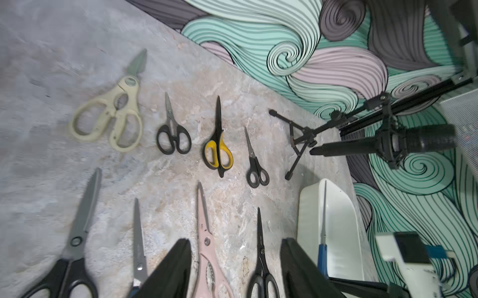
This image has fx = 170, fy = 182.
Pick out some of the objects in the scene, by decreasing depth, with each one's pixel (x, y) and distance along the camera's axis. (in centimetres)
white plastic bin: [344, 259], 39.6 cm
black scissors: [255, 170], 37.5 cm
yellow black scissors: [216, 143], 33.8 cm
black scissors: [262, 276], 30.6 cm
black scissors: [173, 130], 30.0 cm
black microphone: [390, 144], 29.6 cm
black tripod: [392, 142], 29.6 cm
cream kitchen scissors: [128, 85], 27.4 cm
pink scissors: [206, 240], 26.7 cm
black scissors: [69, 272], 17.8 cm

